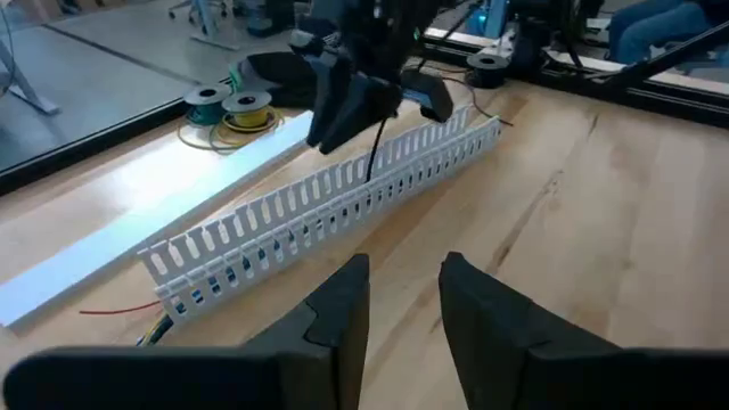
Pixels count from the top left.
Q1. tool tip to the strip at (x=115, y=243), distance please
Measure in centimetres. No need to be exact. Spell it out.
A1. thirty-six centimetres

